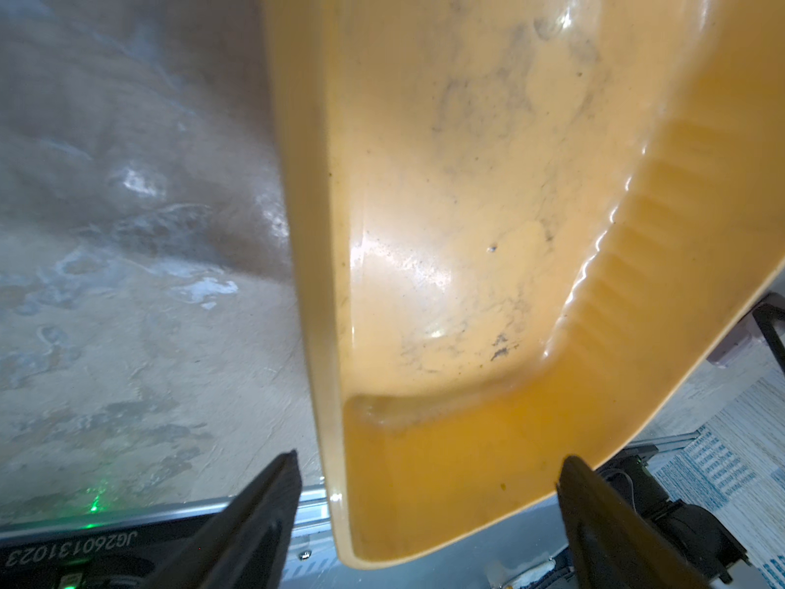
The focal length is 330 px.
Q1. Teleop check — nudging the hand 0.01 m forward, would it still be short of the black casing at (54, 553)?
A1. Yes

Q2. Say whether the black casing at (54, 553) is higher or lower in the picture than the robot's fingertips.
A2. Lower

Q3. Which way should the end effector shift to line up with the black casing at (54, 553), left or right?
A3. Left

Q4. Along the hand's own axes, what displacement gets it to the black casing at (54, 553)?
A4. 0.175 m left, then 0.082 m down, then 0.020 m forward

